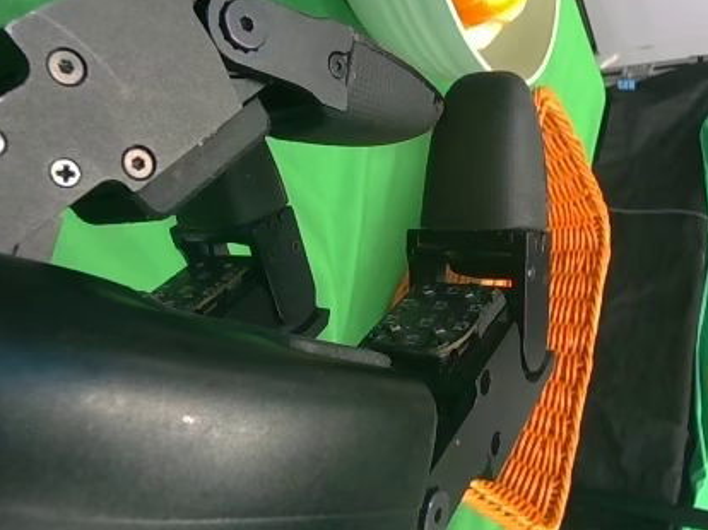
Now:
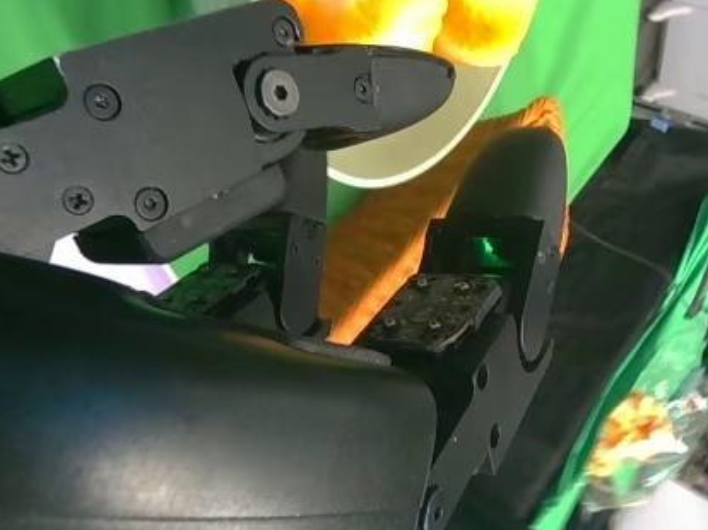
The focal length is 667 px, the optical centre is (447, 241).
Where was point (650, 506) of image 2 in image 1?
out of view
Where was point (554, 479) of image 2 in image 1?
[691, 451]
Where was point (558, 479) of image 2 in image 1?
[696, 450]
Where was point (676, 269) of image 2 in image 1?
[706, 205]
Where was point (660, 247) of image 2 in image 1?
[679, 193]
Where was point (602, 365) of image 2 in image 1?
[682, 324]
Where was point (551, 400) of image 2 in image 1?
[651, 378]
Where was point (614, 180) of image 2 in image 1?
[609, 151]
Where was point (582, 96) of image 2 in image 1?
[556, 82]
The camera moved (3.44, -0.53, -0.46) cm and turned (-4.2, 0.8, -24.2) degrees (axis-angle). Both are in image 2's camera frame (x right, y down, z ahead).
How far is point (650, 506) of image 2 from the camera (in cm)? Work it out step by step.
Same point in image 1: out of view, so can't triangulate
Estimated depth ≈ 178.4 cm
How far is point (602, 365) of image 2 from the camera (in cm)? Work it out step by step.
Same point in image 1: (682, 324)
Lens distortion: small
Without the rotation = (682, 324) rotated by (4.2, -0.8, 24.2) degrees = (626, 361)
Parallax in x = 626 - 602 = 24 px
Pixels from centre = 626 - 447 = 179 px
Depth = (focal length * move right - pixels from centre * move ahead) / parallax = (667 * 3.44 - 179 * (-0.46)) / 24 = (2294.48 - (-82.34)) / 24 = 2376.82 / 24 = 99.0 cm
